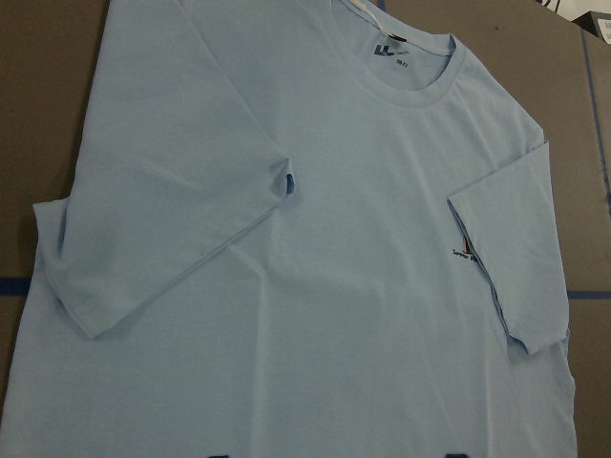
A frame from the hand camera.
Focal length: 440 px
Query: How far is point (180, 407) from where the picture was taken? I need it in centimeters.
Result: 26.9 cm
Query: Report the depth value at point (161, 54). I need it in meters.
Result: 0.306 m
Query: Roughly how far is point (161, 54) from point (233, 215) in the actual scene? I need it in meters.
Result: 0.121 m
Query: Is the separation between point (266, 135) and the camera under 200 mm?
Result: no
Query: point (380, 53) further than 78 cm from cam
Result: no
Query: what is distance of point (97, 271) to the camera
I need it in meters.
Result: 0.252 m
